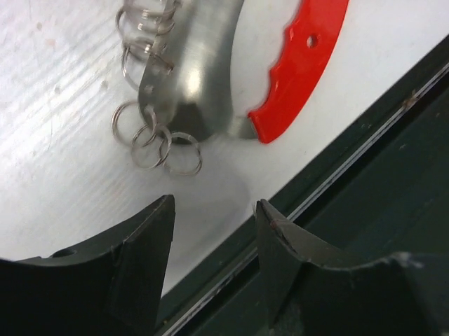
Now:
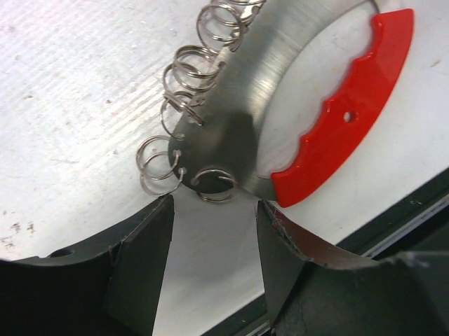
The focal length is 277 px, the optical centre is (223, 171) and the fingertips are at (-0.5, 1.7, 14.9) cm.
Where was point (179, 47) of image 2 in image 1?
out of view
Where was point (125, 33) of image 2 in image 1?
out of view
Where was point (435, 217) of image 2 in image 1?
[381, 139]
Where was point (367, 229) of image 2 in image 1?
[327, 155]
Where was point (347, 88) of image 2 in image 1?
[307, 9]
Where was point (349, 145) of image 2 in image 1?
[312, 72]
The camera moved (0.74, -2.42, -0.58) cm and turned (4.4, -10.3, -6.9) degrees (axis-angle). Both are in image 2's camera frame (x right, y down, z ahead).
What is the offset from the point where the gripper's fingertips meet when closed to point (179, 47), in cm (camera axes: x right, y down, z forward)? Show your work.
In image 1: out of view, so can't triangulate
Depth by eye ≈ 13.7 cm
Right of the camera = (x - centre x) * depth / focal length = (179 - 223) * 13.7 / 277 = -2.2 cm
Down from the camera = (y - centre y) * depth / focal length = (47 - 171) * 13.7 / 277 = -6.1 cm
From the fingertips = (right, down, depth) - fingertips = (-2.2, -6.1, 13.7) - (-0.5, 1.7, 14.9) = (-1.7, -7.8, -1.2) cm
Would closing now pinch that exact spot? no
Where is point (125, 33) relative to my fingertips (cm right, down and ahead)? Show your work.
In image 1: out of view, so can't triangulate
Depth by eye ≈ 13.5 cm
Right of the camera = (x - centre x) * depth / focal length = (125 - 223) * 13.5 / 277 = -4.8 cm
Down from the camera = (y - centre y) * depth / focal length = (33 - 171) * 13.5 / 277 = -6.7 cm
From the fingertips = (right, down, depth) - fingertips = (-4.8, -6.7, 13.5) - (-0.5, 1.7, 14.9) = (-4.3, -8.4, -1.4) cm
Would closing now pinch that exact spot? no
